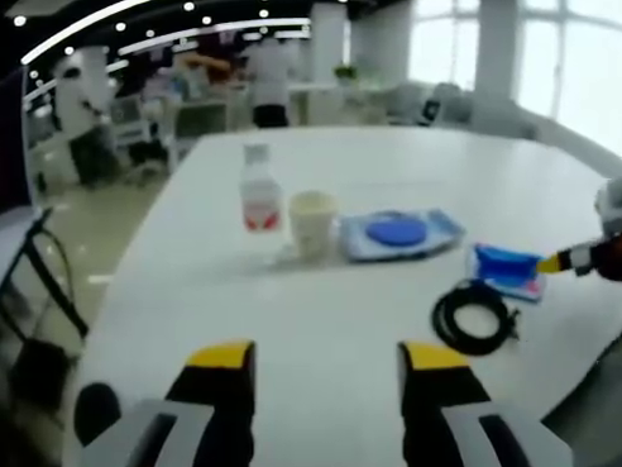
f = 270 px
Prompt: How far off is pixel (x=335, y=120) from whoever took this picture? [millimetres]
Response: Looks like 3066 millimetres.

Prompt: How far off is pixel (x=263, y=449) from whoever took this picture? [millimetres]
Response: Looks like 178 millimetres.

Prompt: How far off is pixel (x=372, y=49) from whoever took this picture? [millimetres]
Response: Looks like 4695 millimetres.

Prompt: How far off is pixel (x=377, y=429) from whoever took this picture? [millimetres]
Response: Looks like 193 millimetres.

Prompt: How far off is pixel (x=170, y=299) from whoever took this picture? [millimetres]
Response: Looks like 325 millimetres.

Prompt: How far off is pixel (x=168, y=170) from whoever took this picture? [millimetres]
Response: Looks like 2715 millimetres.

